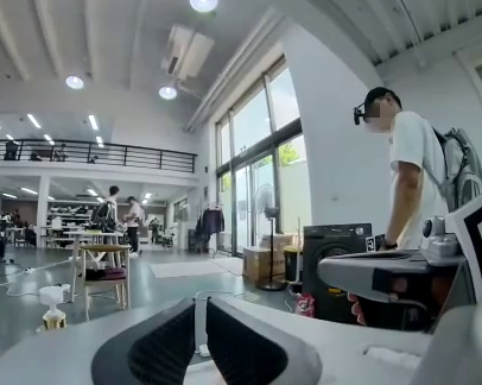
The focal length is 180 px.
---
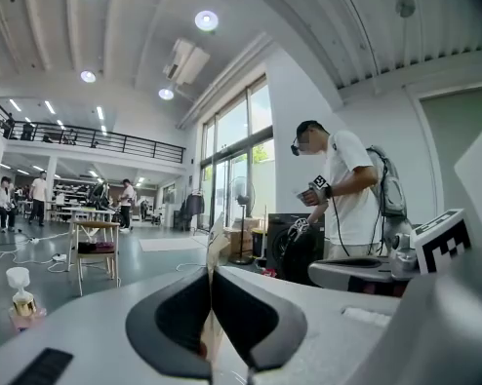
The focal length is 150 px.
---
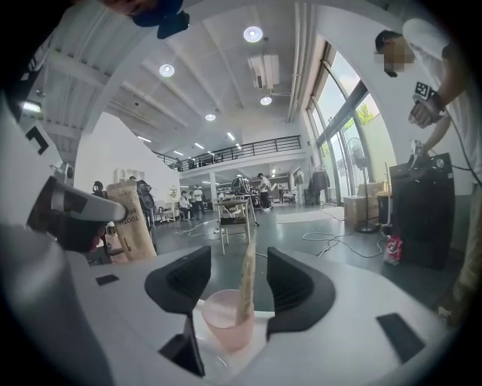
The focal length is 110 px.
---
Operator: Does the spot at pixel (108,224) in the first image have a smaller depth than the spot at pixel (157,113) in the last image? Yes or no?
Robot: yes
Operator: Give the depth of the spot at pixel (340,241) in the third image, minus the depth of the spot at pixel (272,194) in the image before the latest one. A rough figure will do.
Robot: -1.9 meters
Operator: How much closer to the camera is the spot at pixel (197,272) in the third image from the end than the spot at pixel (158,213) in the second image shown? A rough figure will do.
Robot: 2.7 meters
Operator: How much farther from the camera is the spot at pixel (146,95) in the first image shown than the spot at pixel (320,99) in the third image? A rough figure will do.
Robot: 2.7 meters
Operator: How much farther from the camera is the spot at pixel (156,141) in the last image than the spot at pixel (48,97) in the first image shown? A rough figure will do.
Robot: 3.1 meters
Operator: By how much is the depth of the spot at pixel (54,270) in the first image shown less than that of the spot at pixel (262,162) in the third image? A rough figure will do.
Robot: 3.7 meters
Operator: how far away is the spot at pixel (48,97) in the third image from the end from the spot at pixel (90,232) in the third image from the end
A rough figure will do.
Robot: 6.6 meters
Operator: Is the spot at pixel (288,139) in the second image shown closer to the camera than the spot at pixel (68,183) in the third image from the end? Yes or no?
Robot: yes
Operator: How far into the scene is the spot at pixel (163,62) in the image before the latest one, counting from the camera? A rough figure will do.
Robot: 3.5 meters
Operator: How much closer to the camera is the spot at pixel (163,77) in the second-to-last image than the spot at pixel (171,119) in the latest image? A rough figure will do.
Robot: 1.4 meters
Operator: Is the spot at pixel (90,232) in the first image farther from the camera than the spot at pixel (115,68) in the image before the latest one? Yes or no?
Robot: no
